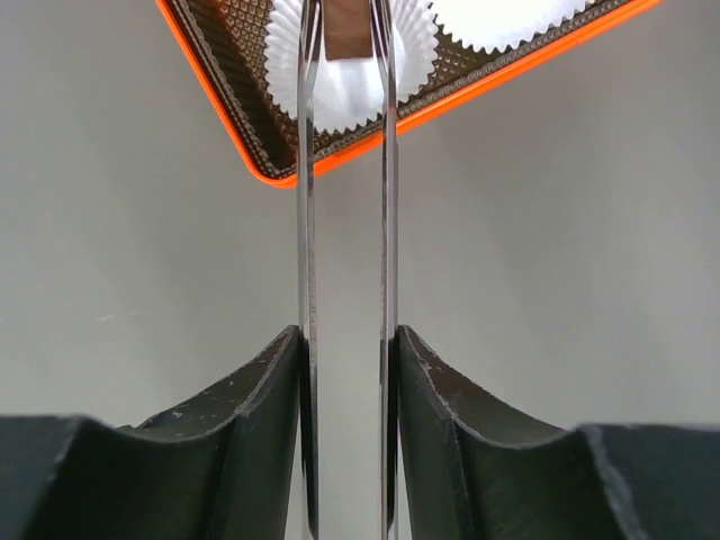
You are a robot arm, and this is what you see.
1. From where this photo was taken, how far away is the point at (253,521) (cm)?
7.4
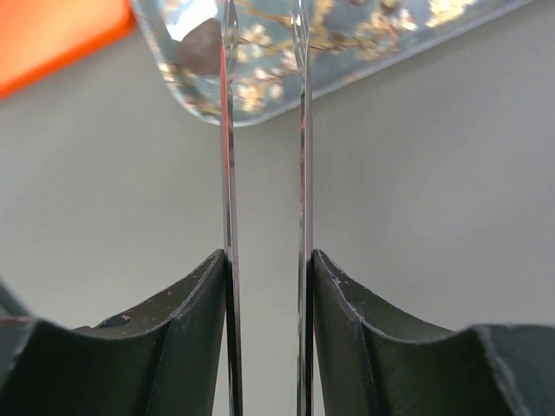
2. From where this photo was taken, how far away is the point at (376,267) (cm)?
24.2
